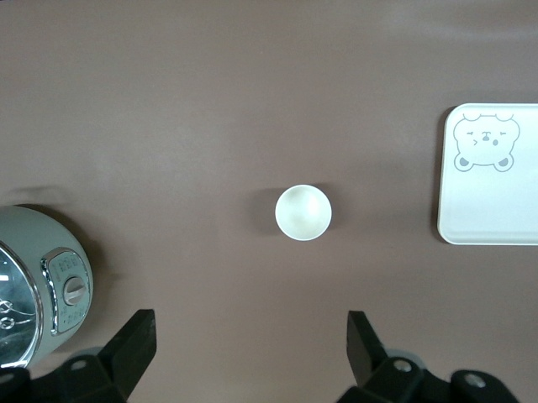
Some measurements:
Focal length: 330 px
- How wide must the gripper open to fit around the cup at (303, 213) in inches?
- around 3.1 inches
